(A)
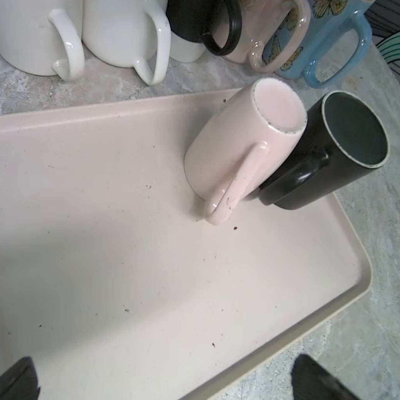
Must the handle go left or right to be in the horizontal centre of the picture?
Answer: right
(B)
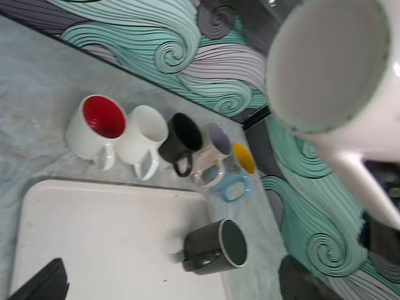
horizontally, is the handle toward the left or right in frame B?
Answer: right
